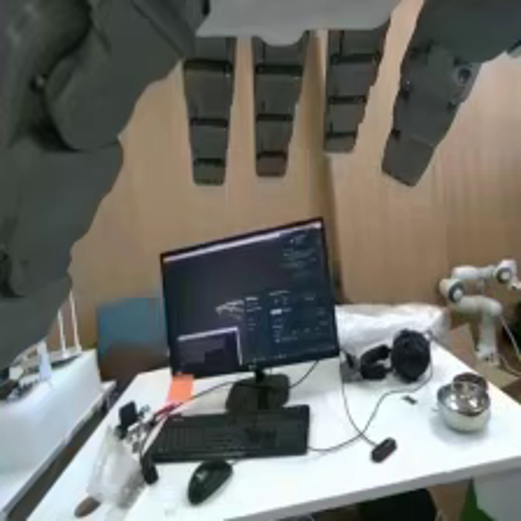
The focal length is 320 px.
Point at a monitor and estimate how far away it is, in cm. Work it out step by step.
Location: (259, 301)
Edges: (167, 317), (330, 293)
Apparent span = sqrt((330 - 167)^2 + (317 - 293)^2) = 165 px
Real span ≈ 52.9 cm
Distance from the camera = focal length * real span / apparent span = 320 * 52.9 / 165 = 102.6 cm
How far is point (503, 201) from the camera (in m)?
2.592
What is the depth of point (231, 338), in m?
1.013
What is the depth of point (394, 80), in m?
2.306
